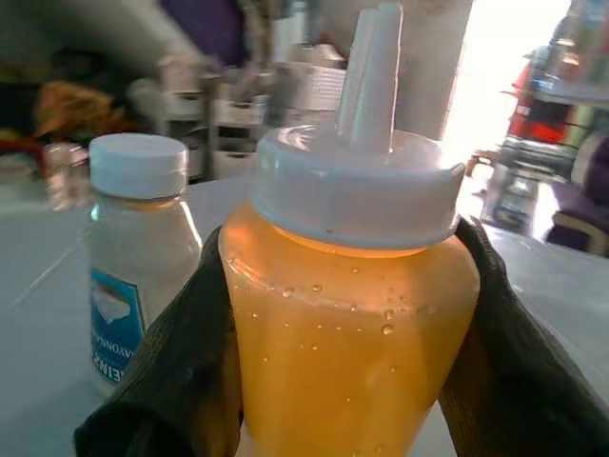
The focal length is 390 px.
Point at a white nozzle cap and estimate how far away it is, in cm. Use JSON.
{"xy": [134, 166], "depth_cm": 14.3}
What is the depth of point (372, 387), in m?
0.061
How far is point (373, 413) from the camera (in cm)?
6.4
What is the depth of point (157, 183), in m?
0.149
